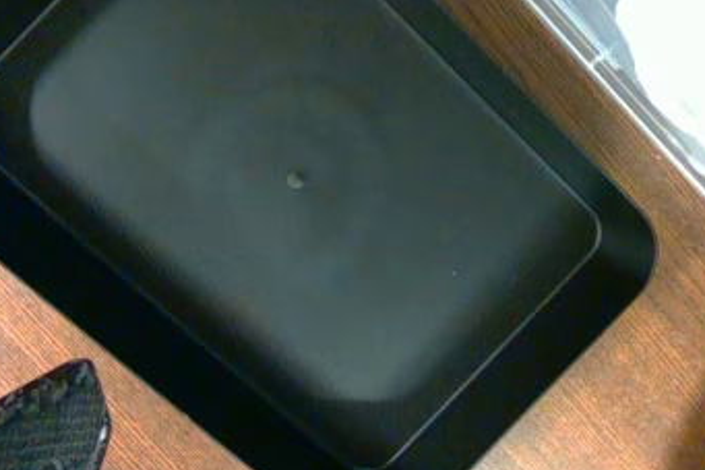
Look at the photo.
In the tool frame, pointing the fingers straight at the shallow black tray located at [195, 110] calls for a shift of 10.5 cm to the left and 3.8 cm down.
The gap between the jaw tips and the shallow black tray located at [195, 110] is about 22.9 cm.
